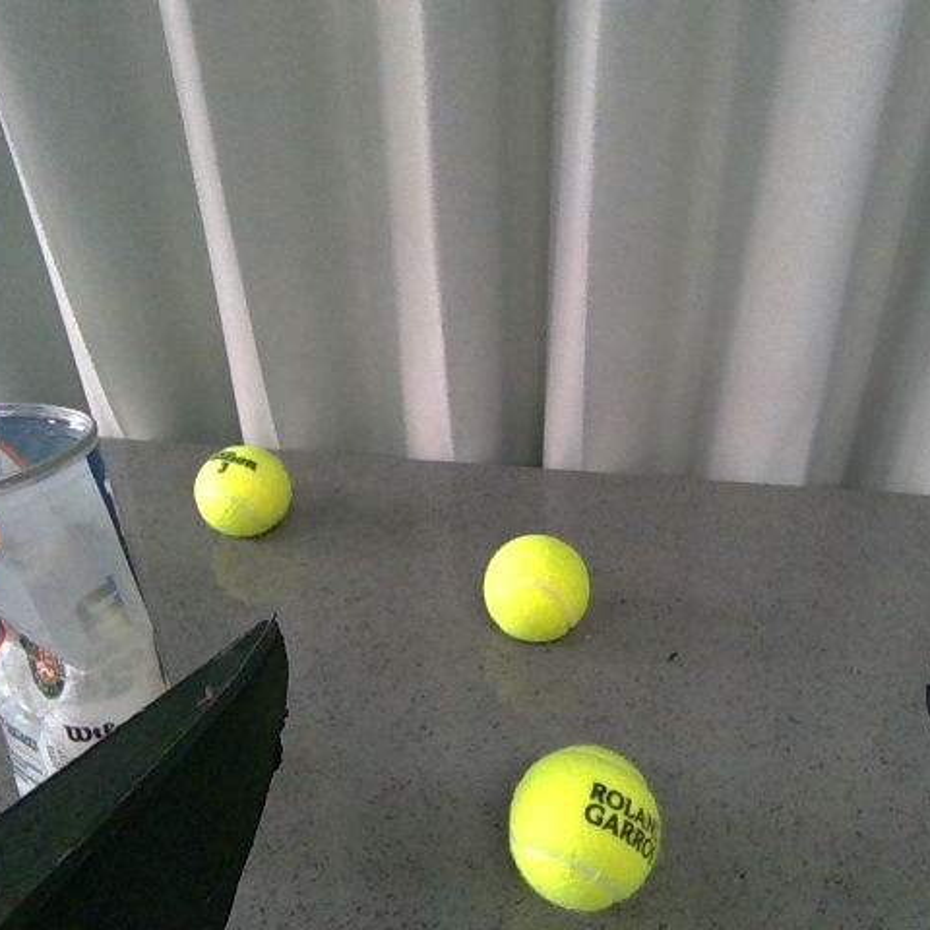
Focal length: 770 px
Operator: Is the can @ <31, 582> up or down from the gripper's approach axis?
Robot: down
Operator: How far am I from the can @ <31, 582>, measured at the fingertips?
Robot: approximately 0.241 m
